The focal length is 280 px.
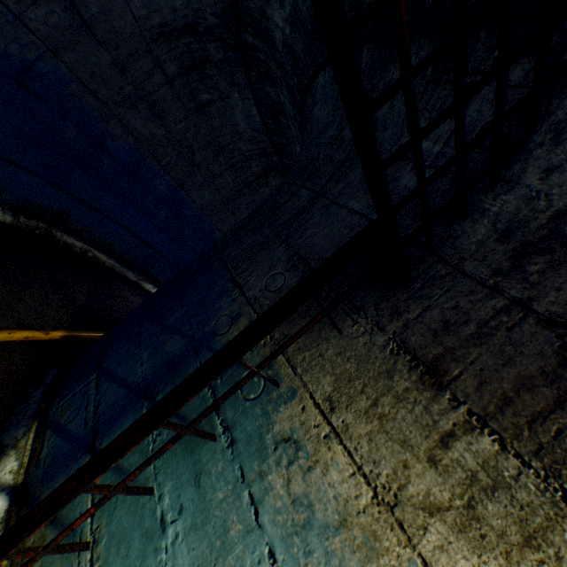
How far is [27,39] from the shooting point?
1891 mm

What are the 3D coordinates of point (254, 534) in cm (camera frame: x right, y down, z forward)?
(-8, 73, 82)

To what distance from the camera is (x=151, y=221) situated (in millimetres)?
4141

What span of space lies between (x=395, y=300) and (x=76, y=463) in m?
1.58

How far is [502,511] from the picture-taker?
630mm

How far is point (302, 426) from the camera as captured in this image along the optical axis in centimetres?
93

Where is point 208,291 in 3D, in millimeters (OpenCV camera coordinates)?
(-420, 42, 1592)

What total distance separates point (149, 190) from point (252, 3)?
7.94 ft

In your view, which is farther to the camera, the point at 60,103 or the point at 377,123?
the point at 60,103

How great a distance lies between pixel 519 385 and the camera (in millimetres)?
734

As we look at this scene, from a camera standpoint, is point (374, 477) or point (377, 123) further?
point (377, 123)

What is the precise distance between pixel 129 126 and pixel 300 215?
270 centimetres

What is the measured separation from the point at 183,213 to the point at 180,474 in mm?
3907

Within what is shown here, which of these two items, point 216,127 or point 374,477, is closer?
point 374,477

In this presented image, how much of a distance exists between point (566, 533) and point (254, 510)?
74 centimetres

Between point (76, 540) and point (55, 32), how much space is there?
2.99m

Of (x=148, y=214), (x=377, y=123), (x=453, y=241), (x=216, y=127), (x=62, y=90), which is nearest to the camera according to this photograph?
(x=453, y=241)

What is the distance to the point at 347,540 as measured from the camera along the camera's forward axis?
722mm

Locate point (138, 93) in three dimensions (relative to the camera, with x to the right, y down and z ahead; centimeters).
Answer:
(-147, -193, 288)

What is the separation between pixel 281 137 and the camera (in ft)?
12.3

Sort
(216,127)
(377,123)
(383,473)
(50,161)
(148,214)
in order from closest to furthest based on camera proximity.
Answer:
1. (383,473)
2. (377,123)
3. (50,161)
4. (216,127)
5. (148,214)

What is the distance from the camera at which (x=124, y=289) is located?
13.5 ft

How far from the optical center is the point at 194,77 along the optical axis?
10.1ft
